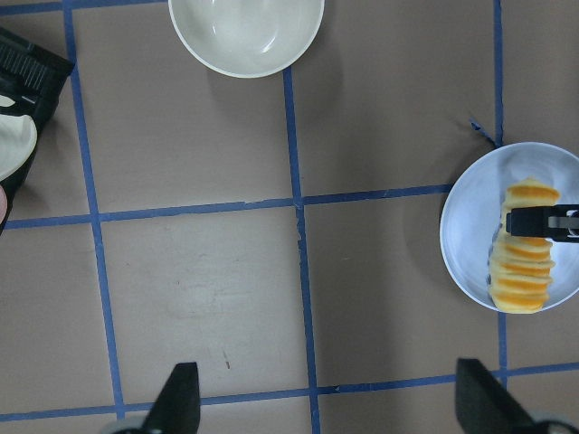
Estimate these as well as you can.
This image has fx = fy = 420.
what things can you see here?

some white dishes, a ridged yellow and cream item on one of them, black gripper parts, and a tabletop marked with blue lines.

How far off is the spot at pixel (x=146, y=237) from whoever took this picture? A rough figure will do.

Roughly 498 millimetres

Distance of the spot at pixel (x=191, y=184) from the lens? A rough figure will do.

Roughly 492 millimetres

Is distance camera to the plate seen at (x=465, y=234) smaller than 800 millimetres?

Yep

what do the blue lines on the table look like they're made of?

they look like strips of blue tape.

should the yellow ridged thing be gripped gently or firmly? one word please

gently

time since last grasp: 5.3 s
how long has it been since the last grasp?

5.3 seconds

